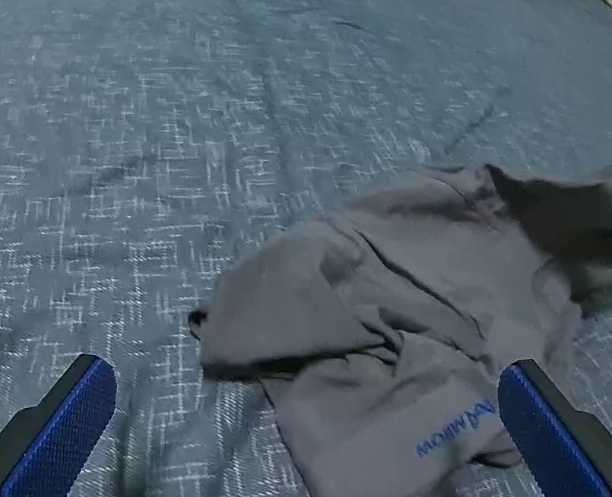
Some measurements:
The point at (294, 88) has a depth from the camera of 314 millimetres.
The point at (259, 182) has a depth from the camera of 248 millimetres.
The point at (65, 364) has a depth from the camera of 162 millimetres.
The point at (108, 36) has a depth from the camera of 311 millimetres.
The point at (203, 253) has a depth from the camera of 212 millimetres.
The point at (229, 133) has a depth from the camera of 267 millimetres.
